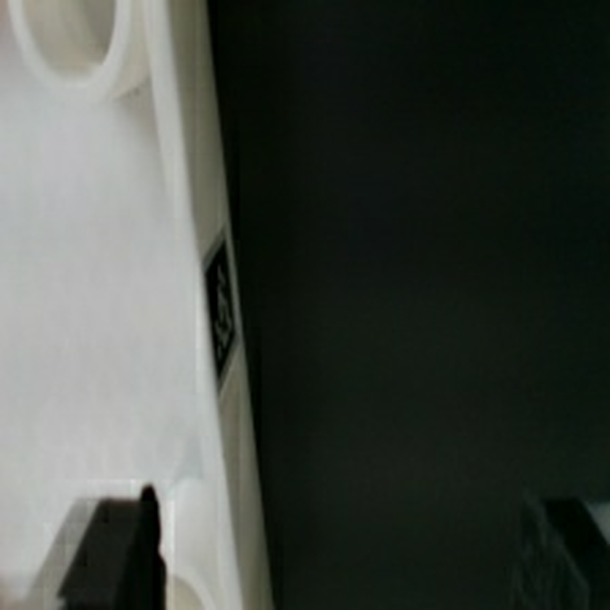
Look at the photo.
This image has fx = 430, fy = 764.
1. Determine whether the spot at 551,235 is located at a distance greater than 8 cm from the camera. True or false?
true
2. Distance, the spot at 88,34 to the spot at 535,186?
Best guess: 14.1 cm.
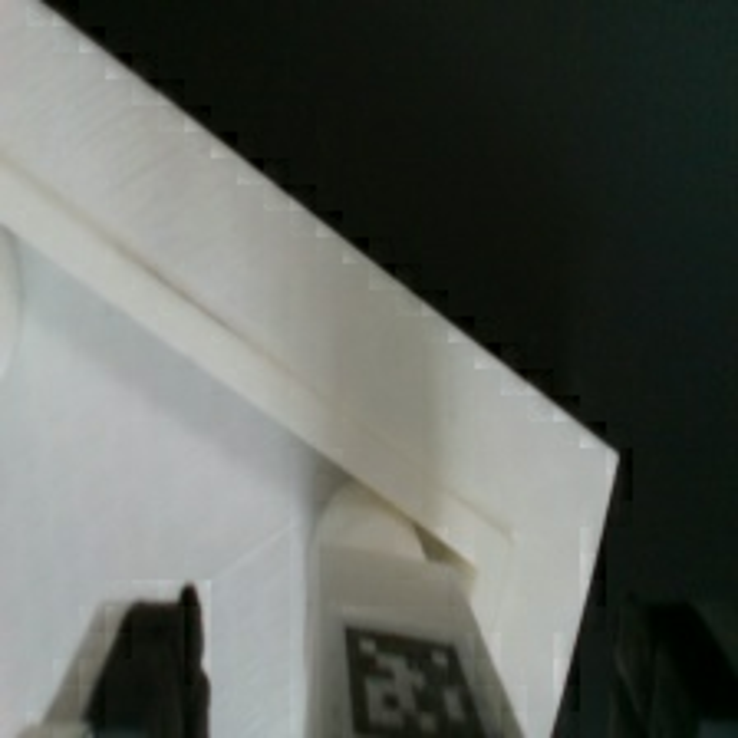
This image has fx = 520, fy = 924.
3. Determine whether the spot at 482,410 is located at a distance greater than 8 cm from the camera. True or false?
true
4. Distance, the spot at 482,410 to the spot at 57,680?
Best guess: 11.9 cm.
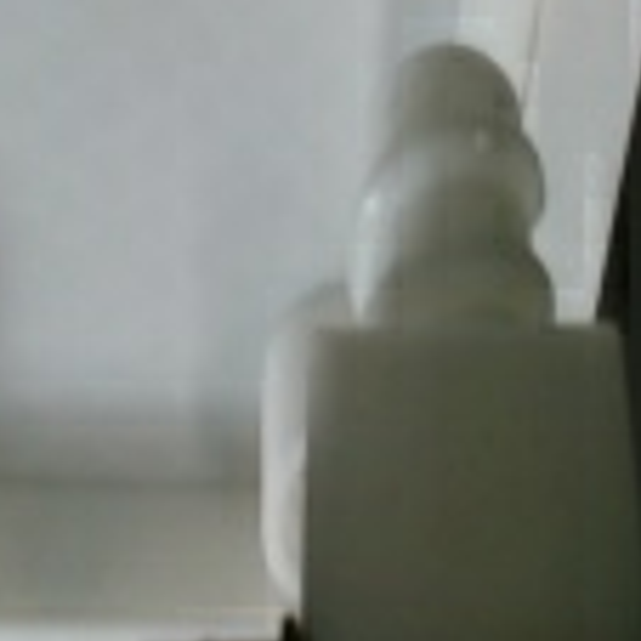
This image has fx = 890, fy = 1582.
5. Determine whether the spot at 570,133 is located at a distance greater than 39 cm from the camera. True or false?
false
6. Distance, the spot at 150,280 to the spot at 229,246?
Best guess: 1.7 cm.
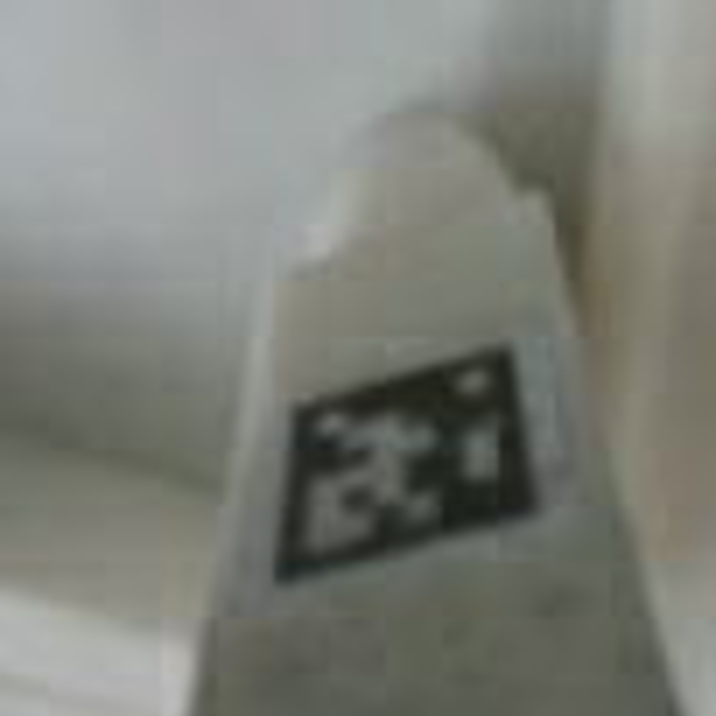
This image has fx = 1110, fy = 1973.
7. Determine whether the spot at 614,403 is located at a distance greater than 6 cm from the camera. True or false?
true
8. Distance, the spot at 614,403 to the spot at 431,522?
Best guess: 4.7 cm.
